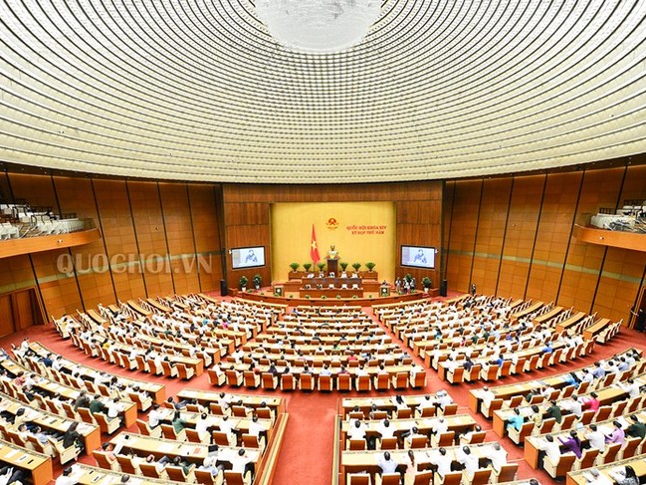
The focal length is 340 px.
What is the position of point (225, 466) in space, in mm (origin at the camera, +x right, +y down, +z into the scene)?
(-1829, 4224, 6533)

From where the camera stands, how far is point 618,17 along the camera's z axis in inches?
276

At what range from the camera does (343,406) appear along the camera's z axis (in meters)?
8.51

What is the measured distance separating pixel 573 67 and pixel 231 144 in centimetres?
1354

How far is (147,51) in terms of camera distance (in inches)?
366

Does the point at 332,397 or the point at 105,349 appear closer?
the point at 332,397

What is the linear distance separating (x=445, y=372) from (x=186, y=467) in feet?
25.0

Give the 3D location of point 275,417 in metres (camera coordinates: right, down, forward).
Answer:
(-1.15, 4.28, 8.43)

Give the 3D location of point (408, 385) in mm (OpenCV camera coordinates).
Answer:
(2624, 4363, 10368)

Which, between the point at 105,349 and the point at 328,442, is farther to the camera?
the point at 105,349

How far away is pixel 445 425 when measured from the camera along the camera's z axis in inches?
289

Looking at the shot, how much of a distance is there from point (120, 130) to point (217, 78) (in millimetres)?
4932

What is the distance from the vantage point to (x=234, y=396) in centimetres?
893

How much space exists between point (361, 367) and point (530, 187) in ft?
53.1

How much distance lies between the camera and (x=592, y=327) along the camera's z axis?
1428 cm

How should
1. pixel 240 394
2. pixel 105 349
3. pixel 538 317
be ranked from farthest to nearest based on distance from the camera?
pixel 538 317 → pixel 105 349 → pixel 240 394

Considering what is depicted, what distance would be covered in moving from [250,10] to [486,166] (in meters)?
14.8

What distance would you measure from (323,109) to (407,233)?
40.9 ft

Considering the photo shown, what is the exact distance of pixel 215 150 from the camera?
674 inches

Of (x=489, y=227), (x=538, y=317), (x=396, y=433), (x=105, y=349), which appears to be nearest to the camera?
(x=396, y=433)

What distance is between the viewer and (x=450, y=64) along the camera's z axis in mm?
10292

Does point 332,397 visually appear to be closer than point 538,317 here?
Yes

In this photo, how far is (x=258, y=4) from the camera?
651cm
